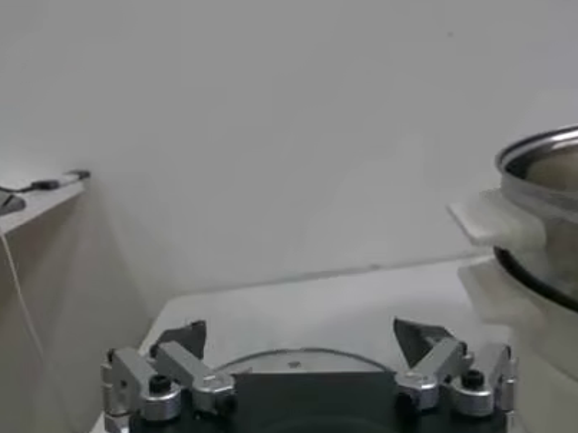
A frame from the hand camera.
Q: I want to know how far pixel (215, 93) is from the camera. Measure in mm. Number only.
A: 675
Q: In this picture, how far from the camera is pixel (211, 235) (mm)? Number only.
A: 740
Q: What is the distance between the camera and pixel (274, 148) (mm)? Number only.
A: 694
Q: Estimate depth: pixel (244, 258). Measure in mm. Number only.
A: 749
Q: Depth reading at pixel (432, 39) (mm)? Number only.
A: 639
